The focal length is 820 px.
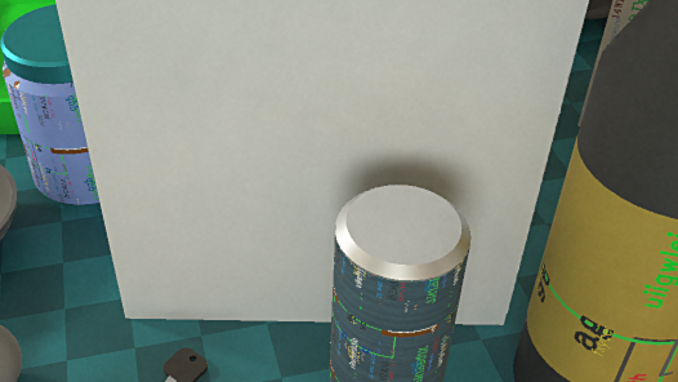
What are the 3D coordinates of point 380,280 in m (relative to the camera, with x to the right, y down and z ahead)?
(0.016, 0.034, 0.313)

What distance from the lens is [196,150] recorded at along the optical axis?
0.374 meters

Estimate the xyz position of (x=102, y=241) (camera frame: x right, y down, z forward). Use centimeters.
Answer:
(-14.7, 3.2, 49.8)

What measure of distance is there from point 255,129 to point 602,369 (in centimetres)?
18.5

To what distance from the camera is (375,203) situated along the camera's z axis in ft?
1.100

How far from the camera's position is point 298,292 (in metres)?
0.442

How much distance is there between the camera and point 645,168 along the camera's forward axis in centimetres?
30.5

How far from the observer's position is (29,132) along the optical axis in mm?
482

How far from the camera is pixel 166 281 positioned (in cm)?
43.5

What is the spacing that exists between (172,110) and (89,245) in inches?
6.81

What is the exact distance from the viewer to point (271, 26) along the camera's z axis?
33.2 centimetres

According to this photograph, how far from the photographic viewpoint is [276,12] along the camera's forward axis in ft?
1.075

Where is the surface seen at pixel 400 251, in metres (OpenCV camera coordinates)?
(0.023, 0.023, 0.316)

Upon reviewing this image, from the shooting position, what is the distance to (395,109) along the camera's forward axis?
1.188 ft
